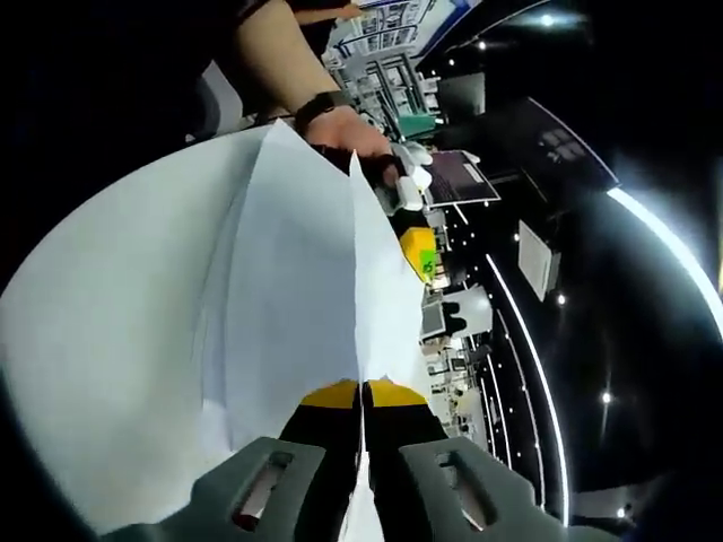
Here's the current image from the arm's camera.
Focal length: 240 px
Depth-wise, which is further back, the spot at pixel (530, 279) or the spot at pixel (285, 84)?

The spot at pixel (530, 279), I'd say.

When you look at this picture and think about how far things are from the camera, which would you say is nearer, the spot at pixel (342, 143) or the spot at pixel (229, 131)?

the spot at pixel (342, 143)

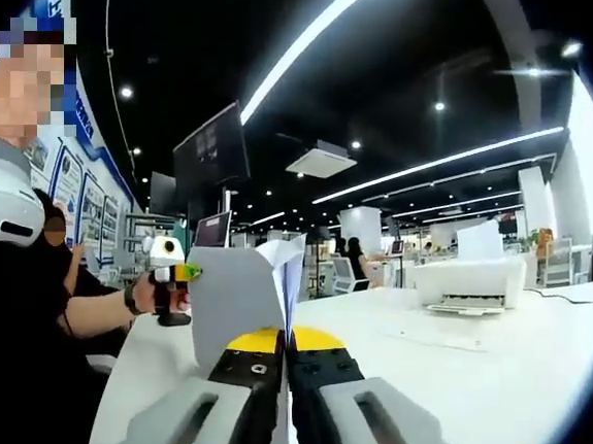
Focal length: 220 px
Depth-wise, which is further back, the spot at pixel (211, 139) or the spot at pixel (285, 120)?

The spot at pixel (285, 120), I'd say.

When you look at this picture and think about how far things are from the camera, which would you say is nearer, the spot at pixel (163, 181) or the spot at pixel (397, 138)?

the spot at pixel (163, 181)

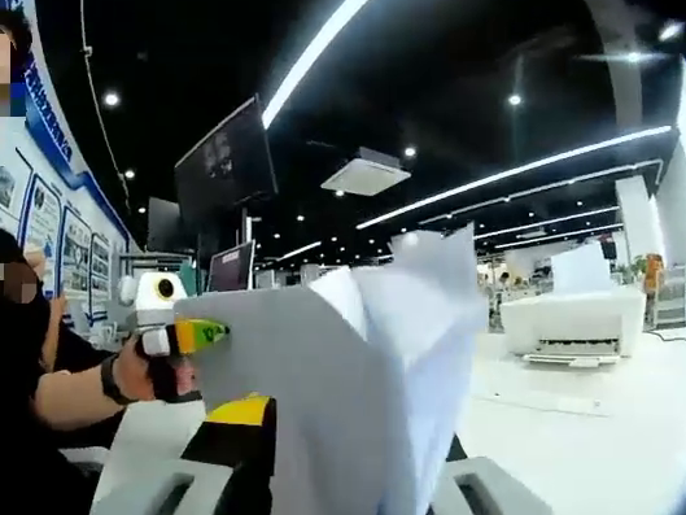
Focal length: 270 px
Depth-wise, which is further back, the spot at pixel (455, 87) or the spot at pixel (261, 143)?

The spot at pixel (455, 87), I'd say.

When you look at this picture and think about how far things are from the camera, which would you say is nearer, the spot at pixel (161, 331) or the spot at pixel (192, 251)?

the spot at pixel (161, 331)

